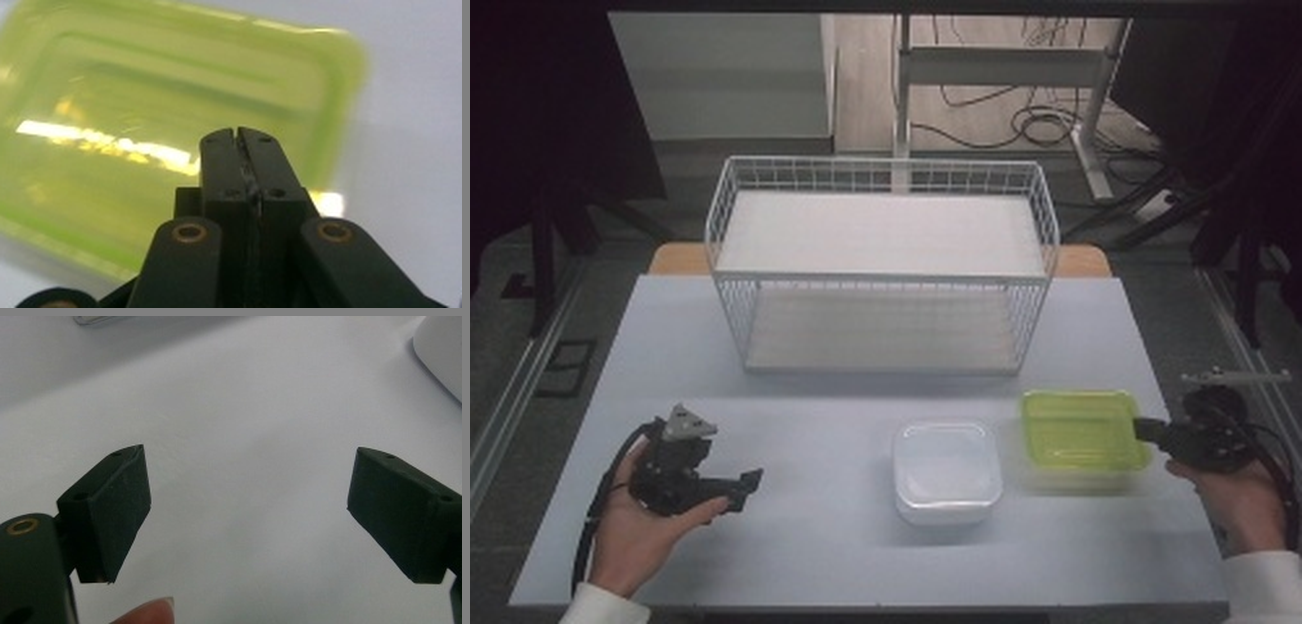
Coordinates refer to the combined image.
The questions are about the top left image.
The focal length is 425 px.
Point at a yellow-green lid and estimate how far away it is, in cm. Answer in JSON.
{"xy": [149, 102], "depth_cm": 21.1}
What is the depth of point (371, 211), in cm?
18.6
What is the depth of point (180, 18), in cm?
18.1
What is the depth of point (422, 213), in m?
0.183
